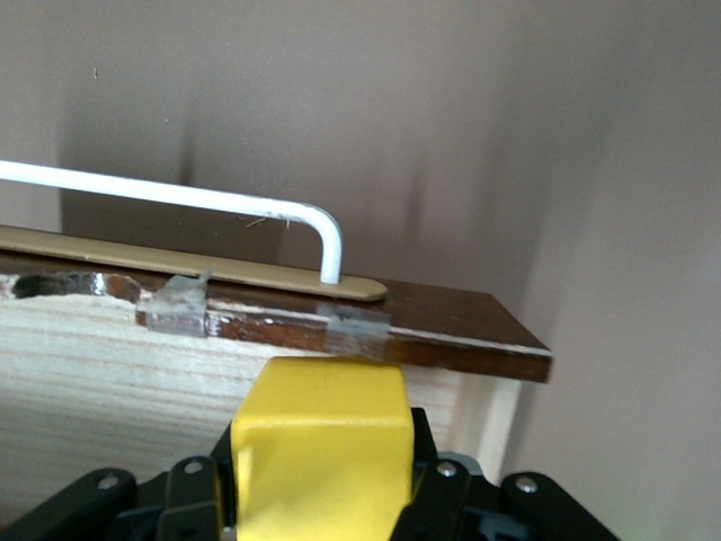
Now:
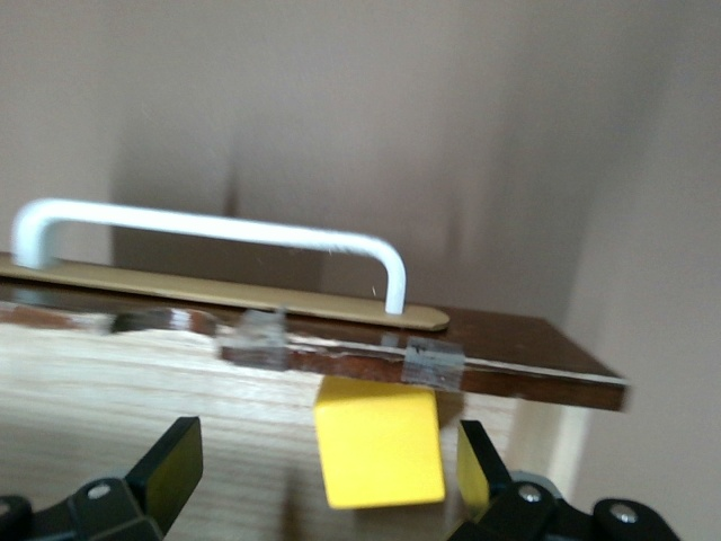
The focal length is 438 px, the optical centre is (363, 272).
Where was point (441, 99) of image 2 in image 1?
[402, 71]
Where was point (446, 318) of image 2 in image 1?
[383, 289]
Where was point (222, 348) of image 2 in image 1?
[140, 313]
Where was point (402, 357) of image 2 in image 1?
[325, 325]
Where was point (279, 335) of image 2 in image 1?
[200, 300]
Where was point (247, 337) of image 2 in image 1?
[166, 302]
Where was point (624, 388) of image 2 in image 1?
[549, 360]
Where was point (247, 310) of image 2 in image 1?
[173, 276]
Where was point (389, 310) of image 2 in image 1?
[324, 280]
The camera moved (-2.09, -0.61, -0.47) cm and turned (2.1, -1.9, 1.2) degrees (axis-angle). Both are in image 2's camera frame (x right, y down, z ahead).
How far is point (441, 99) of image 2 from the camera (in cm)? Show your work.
Same point in image 1: (402, 71)
Lens distortion: small
Corrected for the turn = (402, 71) rotated by (-2.1, 1.9, -1.2) degrees = (412, 89)
Parallax in x = 412 - 441 = -29 px
Pixels from centre = 412 - 363 = 49 px
Depth = (focal length * move right - pixels from centre * move ahead) / parallax = (438 * (-2.09) - 49 * (-0.47)) / (-29) = (-915.42 - (-23.03)) / (-29) = -892.39 / (-29) = 30.8 cm
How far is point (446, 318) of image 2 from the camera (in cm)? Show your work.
Same point in image 1: (383, 289)
Lens distortion: small
Corrected for the turn = (383, 289) rotated by (-2.1, 1.9, -1.2) degrees = (398, 305)
Parallax in x = 398 - 446 = -48 px
Pixels from centre = 398 - 363 = 35 px
Depth = (focal length * move right - pixels from centre * move ahead) / parallax = (438 * (-2.09) - 35 * (-0.47)) / (-48) = (-915.42 - (-16.45)) / (-48) = -898.97 / (-48) = 18.7 cm
